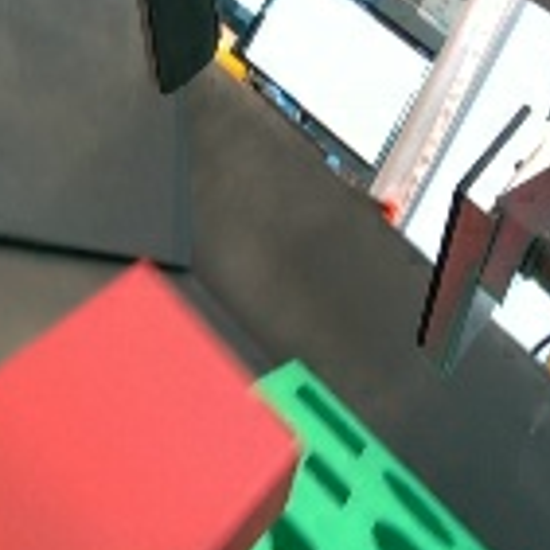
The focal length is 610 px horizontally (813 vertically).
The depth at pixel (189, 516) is 13.5 centimeters.
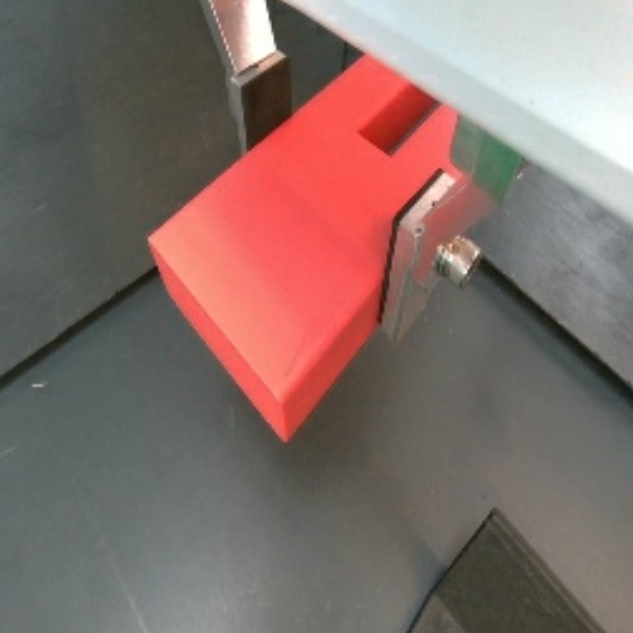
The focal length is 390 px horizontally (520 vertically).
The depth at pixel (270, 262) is 12.8 centimeters.
